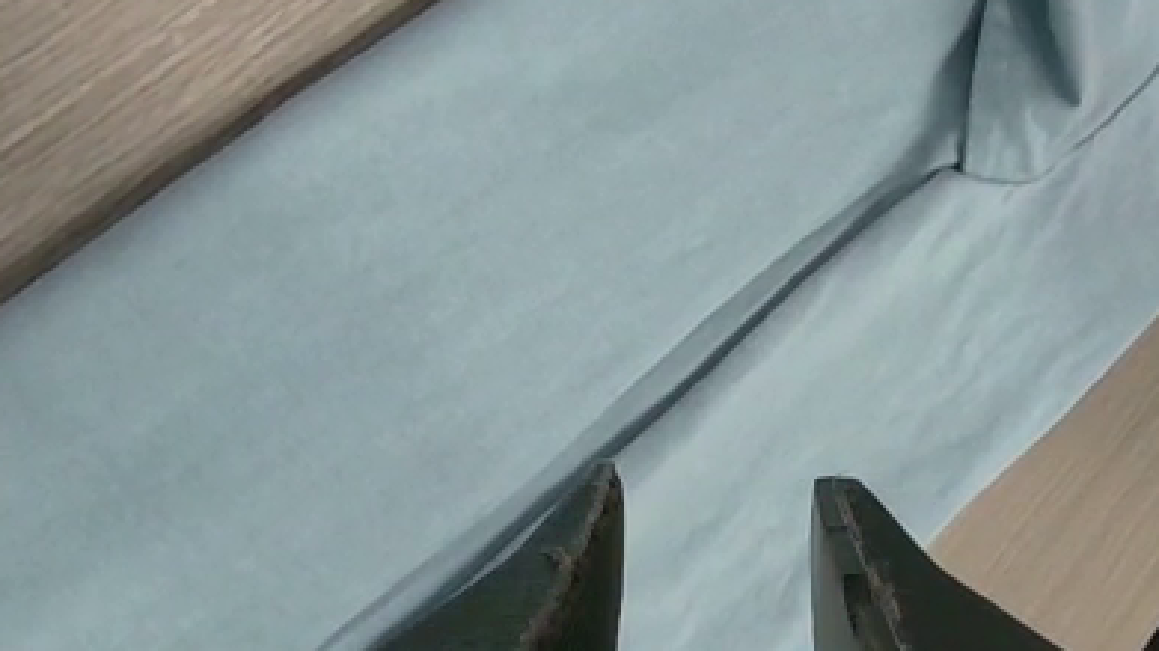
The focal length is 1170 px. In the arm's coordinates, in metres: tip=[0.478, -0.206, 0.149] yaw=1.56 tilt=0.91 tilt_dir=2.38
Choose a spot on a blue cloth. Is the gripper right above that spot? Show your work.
Blue cloth: at (815, 159)
Spot straight below the gripper: (321, 311)
Offset right in the picture ≈ 0.144 m
Offset up in the picture ≈ 0.022 m
Picture right, in the arm's axes = (cos(yaw), sin(yaw)) = (cos(1.56), sin(1.56)) = (0.011, 1.000)
Picture up, in the arm's axes = (-sin(yaw), cos(yaw)) = (-1.000, 0.011)
Move = offset right × picture right + offset up × picture up = 0.144 × (0.011, 1.000) + 0.022 × (-1.000, 0.011) = (-0.020, 0.144) m
New position = tip + move = (0.478, -0.206) + (-0.020, 0.144) = (0.458, -0.062) m
Length of the move = √((-0.020)² + 0.144²) = 0.145 m
Lined up (within 0.02 m)? 0.145 ≥ 0.02, so no
